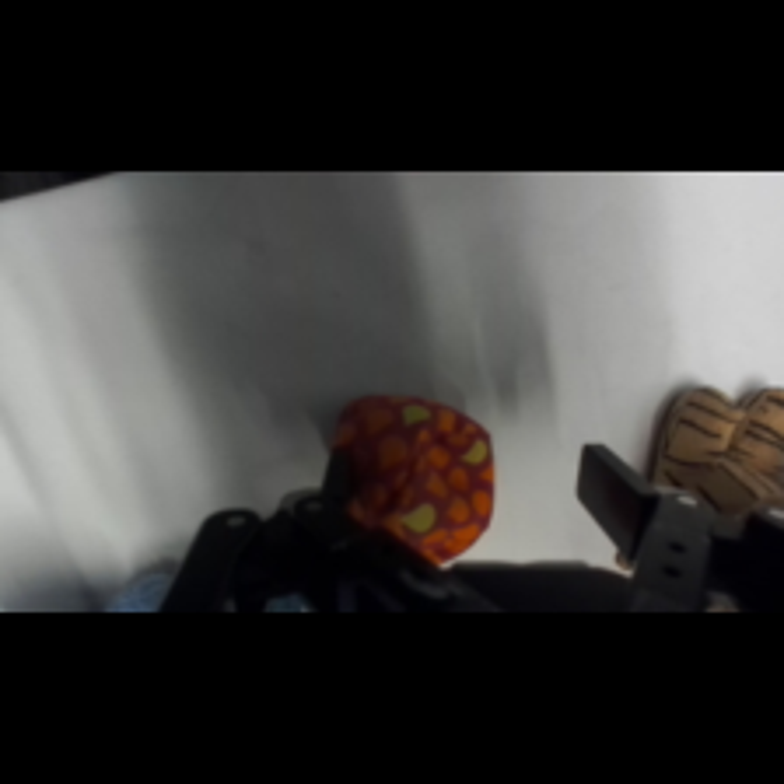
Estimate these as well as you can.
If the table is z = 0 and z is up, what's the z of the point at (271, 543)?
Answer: 3.4 inches
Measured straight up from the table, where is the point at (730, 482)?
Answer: 1.1 inches
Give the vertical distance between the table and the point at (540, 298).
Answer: 0.0 inches
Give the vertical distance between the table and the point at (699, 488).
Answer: 1.0 inches
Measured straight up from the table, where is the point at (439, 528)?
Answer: 2.0 inches
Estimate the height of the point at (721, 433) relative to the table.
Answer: 0.8 inches
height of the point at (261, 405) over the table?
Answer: 0.0 inches
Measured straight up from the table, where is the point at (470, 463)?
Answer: 1.6 inches
